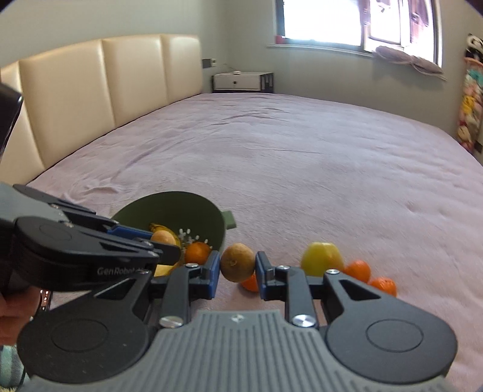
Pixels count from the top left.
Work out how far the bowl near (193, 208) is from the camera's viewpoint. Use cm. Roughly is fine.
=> approximately 37 cm
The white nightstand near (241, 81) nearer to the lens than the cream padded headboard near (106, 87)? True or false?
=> false
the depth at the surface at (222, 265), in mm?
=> approximately 130 mm
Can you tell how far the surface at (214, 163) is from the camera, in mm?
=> approximately 621 mm
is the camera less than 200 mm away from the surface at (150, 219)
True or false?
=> false
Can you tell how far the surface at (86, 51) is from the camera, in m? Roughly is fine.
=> approximately 0.69 m
